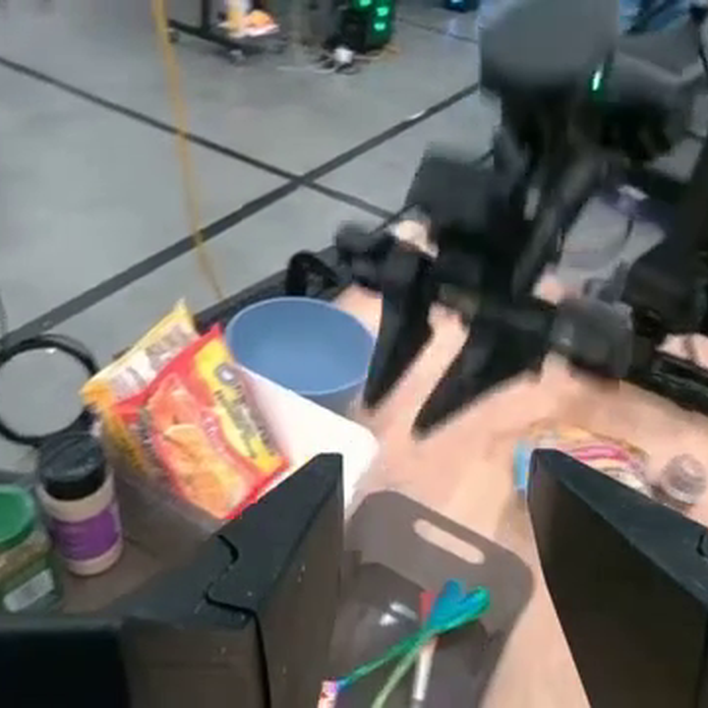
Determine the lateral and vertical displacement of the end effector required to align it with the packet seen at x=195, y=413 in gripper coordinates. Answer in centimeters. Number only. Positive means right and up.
[-15.0, -15.4]

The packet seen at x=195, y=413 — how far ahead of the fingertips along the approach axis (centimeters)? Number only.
35.8

